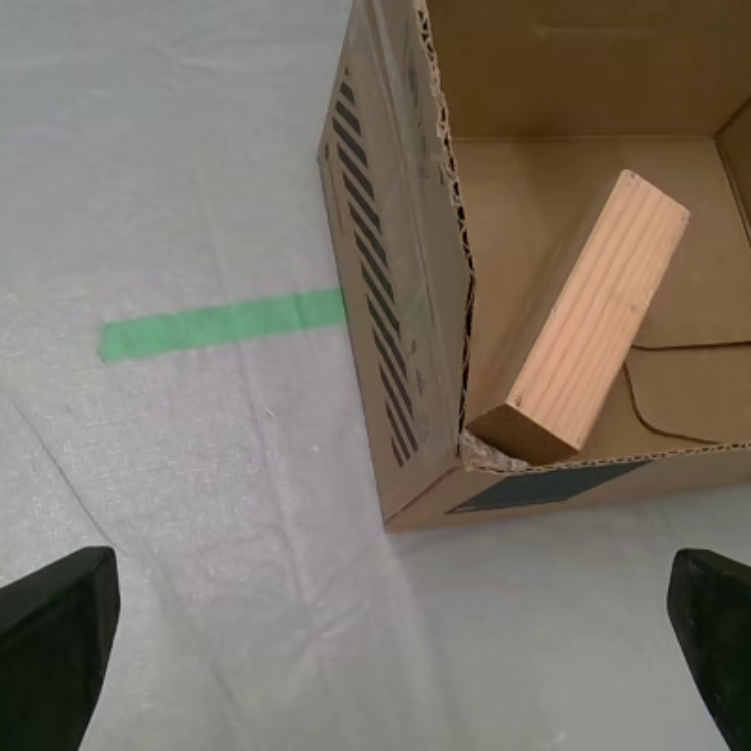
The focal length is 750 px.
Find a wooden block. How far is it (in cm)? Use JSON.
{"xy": [599, 287], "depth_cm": 29.6}
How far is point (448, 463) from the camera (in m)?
0.23
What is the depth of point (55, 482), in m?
0.31
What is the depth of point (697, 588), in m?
0.10
